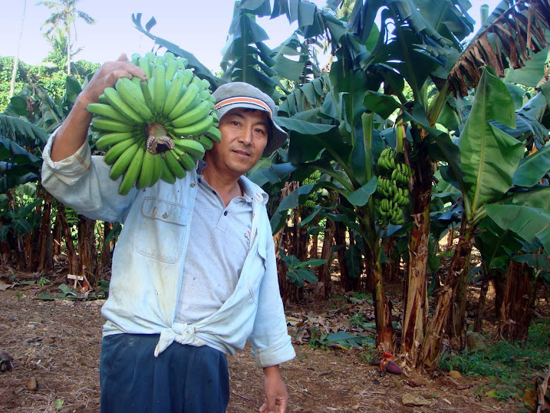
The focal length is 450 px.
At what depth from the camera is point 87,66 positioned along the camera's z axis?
2553 cm

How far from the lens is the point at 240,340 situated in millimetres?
1649

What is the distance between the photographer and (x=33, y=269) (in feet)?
27.7

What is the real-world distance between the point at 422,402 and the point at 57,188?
3.34 m

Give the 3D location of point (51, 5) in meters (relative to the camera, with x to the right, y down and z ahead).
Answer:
(-15.28, -13.68, 30.80)

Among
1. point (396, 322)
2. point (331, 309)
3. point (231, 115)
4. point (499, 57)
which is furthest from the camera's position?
point (331, 309)

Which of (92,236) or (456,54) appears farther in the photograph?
(92,236)

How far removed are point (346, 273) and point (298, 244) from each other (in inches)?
41.4

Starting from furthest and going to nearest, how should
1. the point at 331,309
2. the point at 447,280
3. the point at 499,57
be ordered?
the point at 331,309, the point at 447,280, the point at 499,57

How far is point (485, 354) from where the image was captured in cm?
492

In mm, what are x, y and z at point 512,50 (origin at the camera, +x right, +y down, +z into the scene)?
(1782, -1174, 3417)

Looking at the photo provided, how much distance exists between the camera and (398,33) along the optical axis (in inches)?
144

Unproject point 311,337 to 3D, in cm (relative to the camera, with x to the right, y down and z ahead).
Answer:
(43, 154, 533)

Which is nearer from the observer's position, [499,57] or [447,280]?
[499,57]

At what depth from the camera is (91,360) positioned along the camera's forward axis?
12.9 feet

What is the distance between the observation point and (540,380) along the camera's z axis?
4030 millimetres

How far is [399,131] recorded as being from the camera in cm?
414

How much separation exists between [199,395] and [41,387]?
2303 mm

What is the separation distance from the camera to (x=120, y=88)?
1312 mm

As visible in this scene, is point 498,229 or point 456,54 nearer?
point 456,54

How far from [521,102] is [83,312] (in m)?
5.68

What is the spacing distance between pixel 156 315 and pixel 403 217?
4.18 m

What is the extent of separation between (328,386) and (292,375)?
1.16 feet
